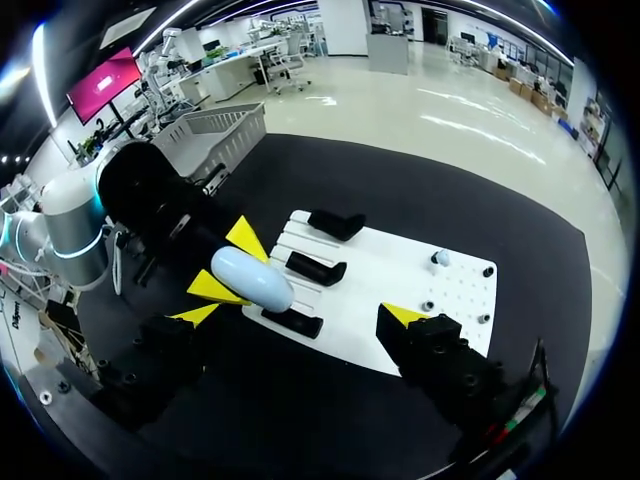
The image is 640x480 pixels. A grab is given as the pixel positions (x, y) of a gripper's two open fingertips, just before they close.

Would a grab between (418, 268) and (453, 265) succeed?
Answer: Yes

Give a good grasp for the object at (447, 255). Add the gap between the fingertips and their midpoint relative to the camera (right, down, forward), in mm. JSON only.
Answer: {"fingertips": [[423, 259], [450, 268]], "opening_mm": 38, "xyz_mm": [148, 35, 209]}

